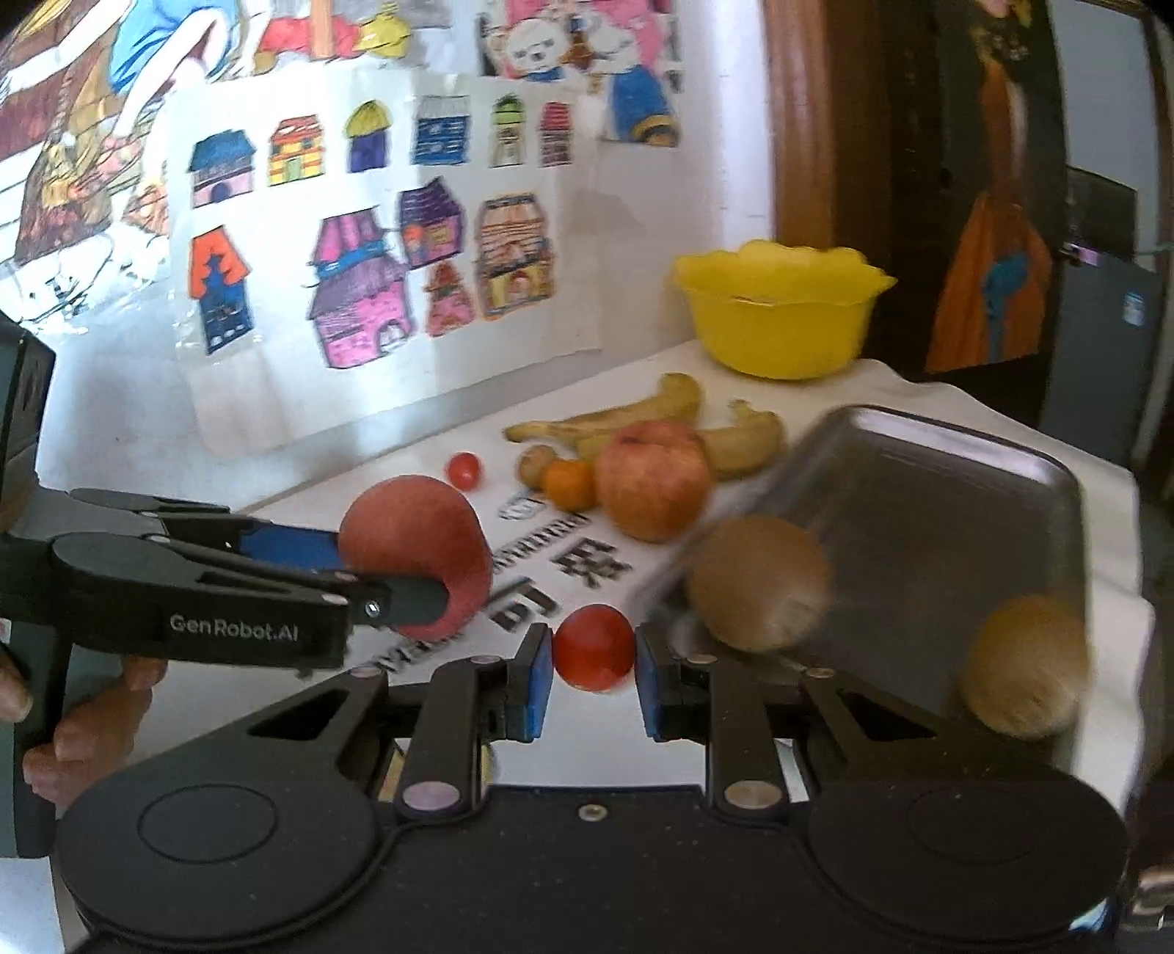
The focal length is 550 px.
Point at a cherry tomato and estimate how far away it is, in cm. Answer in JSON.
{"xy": [593, 641], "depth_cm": 13.6}
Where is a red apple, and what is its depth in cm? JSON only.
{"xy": [654, 478], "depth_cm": 26.4}
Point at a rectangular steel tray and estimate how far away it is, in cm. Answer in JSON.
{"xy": [935, 521], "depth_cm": 28.3}
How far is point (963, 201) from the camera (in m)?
0.647
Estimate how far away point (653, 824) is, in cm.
5.2
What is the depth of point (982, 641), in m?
0.166
